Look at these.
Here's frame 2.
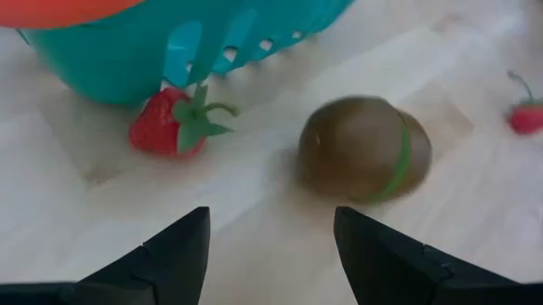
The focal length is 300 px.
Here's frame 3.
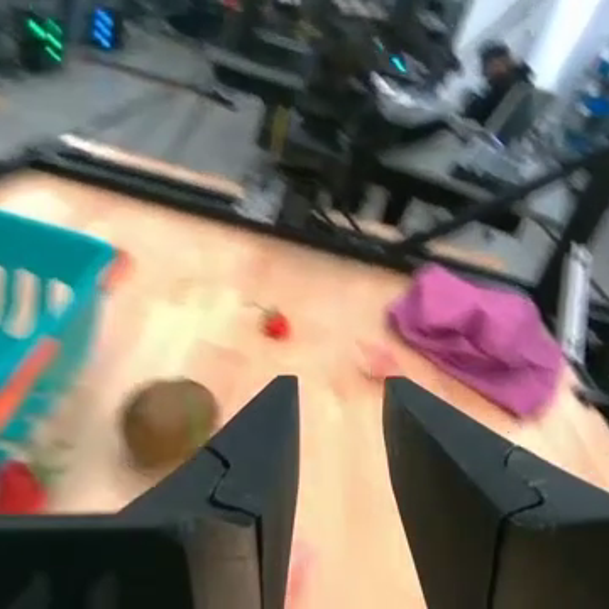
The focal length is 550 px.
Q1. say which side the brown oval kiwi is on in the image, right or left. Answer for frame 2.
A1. Right.

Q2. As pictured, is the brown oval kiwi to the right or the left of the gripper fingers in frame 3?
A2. Left.

